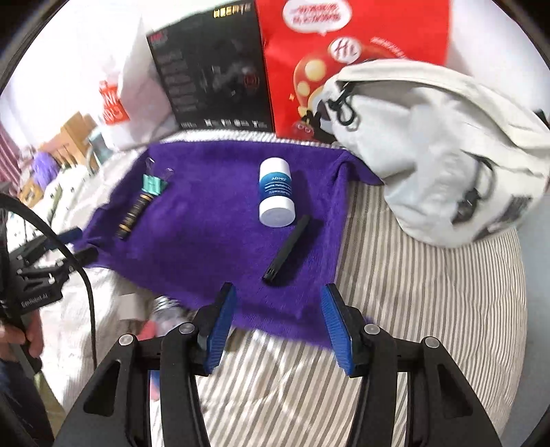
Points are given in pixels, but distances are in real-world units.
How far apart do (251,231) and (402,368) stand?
0.193 m

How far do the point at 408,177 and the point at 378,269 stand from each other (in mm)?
98

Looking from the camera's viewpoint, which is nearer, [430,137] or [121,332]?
[430,137]

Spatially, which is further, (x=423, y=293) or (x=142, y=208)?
(x=142, y=208)

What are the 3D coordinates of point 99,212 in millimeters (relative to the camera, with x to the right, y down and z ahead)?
(-272, -32, 232)

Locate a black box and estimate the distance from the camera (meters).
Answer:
(213, 75), 0.251 meters

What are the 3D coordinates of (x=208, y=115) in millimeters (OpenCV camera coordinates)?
(-130, -216, 326)

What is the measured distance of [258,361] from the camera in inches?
6.48

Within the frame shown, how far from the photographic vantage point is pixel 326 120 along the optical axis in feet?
0.831

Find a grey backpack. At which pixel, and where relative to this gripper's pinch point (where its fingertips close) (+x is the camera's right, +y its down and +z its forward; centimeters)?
(437, 147), offset (12.0, -10.3, -1.0)

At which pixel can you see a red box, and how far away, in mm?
(343, 58), 169 mm

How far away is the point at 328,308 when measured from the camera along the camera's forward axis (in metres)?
0.100

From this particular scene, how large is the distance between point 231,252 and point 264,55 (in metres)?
0.256

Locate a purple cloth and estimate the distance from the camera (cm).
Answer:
[220,226], 23.6 cm

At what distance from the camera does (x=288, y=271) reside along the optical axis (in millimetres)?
202

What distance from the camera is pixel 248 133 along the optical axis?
335 millimetres

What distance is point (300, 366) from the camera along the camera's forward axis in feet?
0.522

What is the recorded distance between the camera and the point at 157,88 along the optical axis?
0.278 m

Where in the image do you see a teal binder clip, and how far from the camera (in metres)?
(154, 184), 0.272 metres

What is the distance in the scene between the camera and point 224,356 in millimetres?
168

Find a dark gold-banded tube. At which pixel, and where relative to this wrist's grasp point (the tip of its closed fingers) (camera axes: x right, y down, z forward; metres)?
(133, 214), offset (-0.212, -0.064, 0.122)

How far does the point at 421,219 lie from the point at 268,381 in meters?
0.207

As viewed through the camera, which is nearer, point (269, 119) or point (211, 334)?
point (211, 334)
